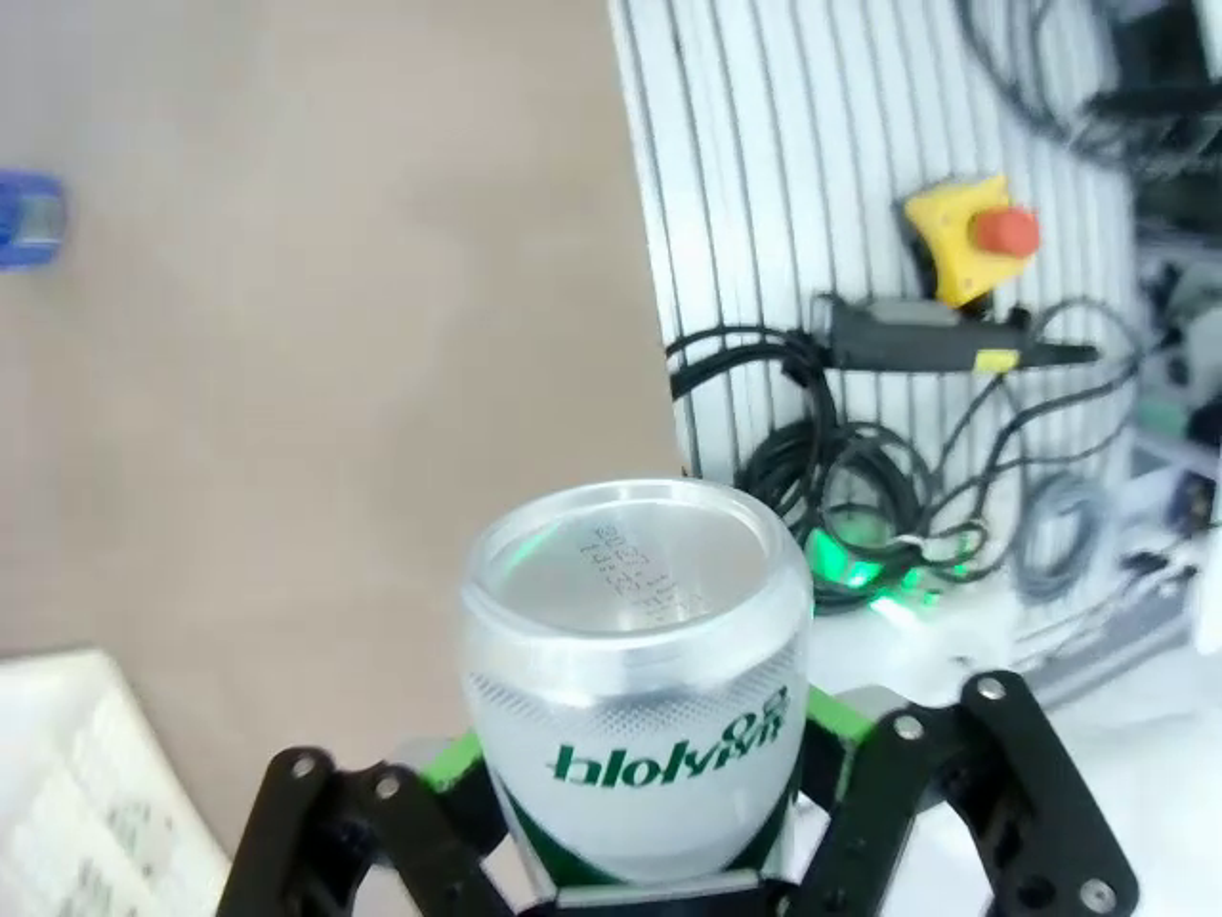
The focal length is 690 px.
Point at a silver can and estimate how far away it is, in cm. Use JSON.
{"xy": [638, 635], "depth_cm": 8.4}
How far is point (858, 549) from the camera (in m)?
0.458
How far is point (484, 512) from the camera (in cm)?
33.2
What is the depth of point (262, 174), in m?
0.267
